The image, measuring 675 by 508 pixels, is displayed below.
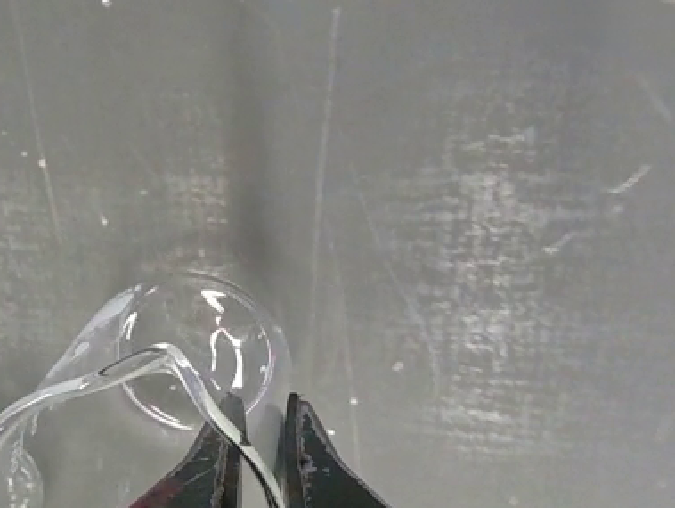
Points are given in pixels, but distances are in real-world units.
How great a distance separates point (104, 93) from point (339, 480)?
116 mm

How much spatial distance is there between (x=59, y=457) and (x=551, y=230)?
0.151 m

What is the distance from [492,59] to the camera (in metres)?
0.172

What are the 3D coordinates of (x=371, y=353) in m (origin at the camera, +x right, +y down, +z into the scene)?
(0.009, 0.027, 0.191)

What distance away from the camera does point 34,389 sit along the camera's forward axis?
0.622 feet

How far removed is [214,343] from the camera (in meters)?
0.187

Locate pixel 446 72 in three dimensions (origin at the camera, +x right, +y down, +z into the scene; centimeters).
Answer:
(2.5, -4.3, 17.2)

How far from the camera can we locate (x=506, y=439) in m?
0.200

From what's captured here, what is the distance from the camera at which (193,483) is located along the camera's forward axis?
94 millimetres

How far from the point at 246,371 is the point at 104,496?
0.201ft

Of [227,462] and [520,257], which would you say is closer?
[227,462]

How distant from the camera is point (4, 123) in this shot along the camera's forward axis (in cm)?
17.1

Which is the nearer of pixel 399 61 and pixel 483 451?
pixel 399 61

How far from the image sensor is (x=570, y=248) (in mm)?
185

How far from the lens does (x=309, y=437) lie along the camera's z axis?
0.380 ft

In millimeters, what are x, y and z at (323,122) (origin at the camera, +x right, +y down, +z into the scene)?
(-4, -32, 174)

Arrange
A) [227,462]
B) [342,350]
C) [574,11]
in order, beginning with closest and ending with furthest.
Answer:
[227,462], [574,11], [342,350]

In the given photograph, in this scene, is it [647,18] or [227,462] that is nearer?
[227,462]

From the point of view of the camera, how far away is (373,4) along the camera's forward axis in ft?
0.550

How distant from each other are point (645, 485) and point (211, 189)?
15.2 cm

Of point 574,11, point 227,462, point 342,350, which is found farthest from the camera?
point 342,350

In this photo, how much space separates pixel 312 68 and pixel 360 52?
0.012 metres

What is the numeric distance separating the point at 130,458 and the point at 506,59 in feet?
0.484
